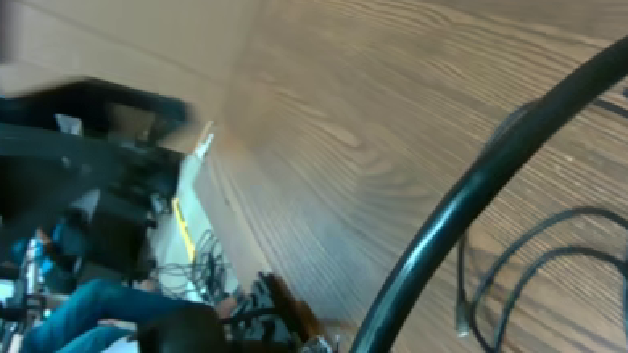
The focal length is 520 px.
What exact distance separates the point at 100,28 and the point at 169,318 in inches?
23.18

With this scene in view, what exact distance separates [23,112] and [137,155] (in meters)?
0.097

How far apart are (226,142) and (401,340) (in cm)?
56.9

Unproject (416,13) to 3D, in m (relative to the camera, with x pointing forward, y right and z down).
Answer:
(0.545, 0.109, -0.172)

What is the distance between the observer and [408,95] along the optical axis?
0.522 metres

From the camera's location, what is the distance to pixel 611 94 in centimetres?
33.4

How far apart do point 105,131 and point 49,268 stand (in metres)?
3.240

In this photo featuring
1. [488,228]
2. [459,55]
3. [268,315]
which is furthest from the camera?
[268,315]

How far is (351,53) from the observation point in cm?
63.9

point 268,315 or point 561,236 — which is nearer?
point 561,236

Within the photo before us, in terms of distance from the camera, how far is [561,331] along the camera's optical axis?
323 millimetres

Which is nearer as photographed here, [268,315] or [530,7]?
[530,7]

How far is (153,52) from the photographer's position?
924 millimetres

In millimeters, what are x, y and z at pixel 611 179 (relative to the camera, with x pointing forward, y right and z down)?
(319, 191, 2)

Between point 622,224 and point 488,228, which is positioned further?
point 488,228

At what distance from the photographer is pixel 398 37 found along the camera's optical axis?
56.3cm

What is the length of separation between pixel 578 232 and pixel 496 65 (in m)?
0.166

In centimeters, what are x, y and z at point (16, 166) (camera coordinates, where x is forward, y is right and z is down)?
(24.8, -13.4, -0.4)

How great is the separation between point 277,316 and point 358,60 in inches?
12.12

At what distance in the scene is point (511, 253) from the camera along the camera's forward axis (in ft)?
1.214

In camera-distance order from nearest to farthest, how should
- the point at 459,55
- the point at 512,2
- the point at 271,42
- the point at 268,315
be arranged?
1. the point at 512,2
2. the point at 459,55
3. the point at 268,315
4. the point at 271,42

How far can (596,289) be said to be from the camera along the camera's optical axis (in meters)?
0.310

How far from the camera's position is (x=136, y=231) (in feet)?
12.318
